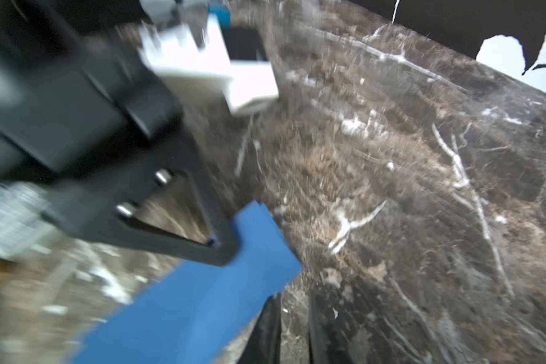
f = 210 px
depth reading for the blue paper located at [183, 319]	4.7 in
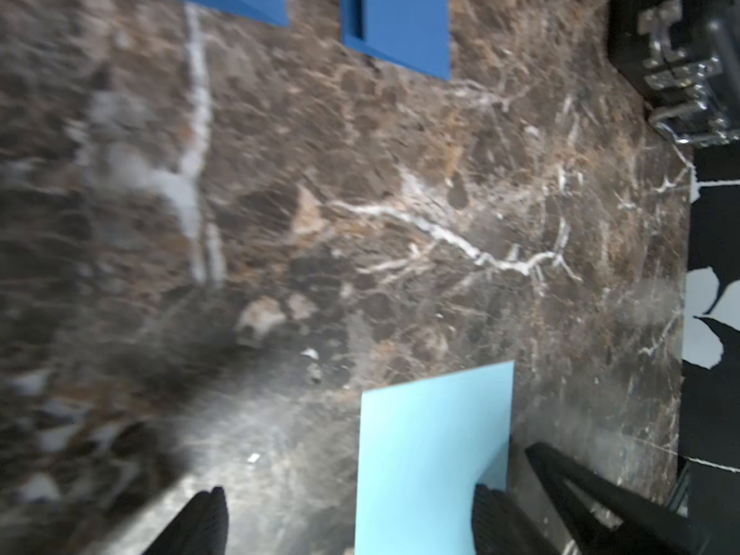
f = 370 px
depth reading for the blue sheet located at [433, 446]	6.9 in
